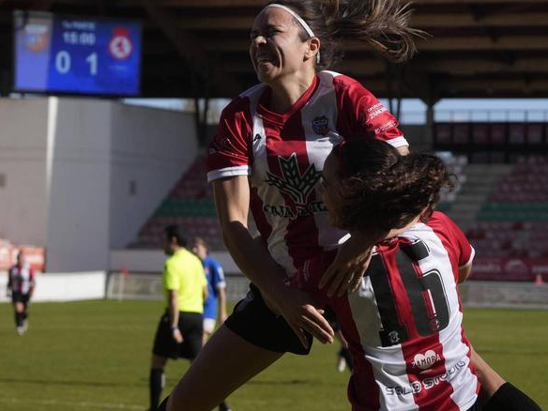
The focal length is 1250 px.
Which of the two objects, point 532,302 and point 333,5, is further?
point 532,302

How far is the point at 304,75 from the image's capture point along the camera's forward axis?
16.7ft

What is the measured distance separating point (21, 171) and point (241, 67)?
1150cm

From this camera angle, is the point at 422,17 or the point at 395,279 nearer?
the point at 395,279

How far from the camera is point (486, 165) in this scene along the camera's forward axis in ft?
172

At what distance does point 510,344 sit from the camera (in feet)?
79.1

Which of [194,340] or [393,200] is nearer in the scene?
[393,200]

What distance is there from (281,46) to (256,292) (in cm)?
102

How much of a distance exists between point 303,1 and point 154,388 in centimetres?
796

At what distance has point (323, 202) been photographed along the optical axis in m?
4.53

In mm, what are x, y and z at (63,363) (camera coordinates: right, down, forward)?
(-3305, 2483, 19756)

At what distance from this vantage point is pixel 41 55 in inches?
1790

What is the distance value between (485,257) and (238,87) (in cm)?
1538

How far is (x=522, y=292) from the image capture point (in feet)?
128

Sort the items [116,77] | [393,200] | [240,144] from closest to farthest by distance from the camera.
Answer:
1. [393,200]
2. [240,144]
3. [116,77]

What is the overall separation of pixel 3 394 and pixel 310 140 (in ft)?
36.2

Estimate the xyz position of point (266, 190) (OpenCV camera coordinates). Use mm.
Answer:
(-28, -63, 5087)

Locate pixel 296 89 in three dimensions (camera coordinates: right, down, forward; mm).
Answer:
(94, -472, 5091)

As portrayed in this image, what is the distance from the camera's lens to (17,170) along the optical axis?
47.2 meters

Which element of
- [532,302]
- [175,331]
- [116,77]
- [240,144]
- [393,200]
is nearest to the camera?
[393,200]

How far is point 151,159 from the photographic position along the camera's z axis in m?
51.3

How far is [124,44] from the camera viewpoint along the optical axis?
46695 mm

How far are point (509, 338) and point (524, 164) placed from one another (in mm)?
26669
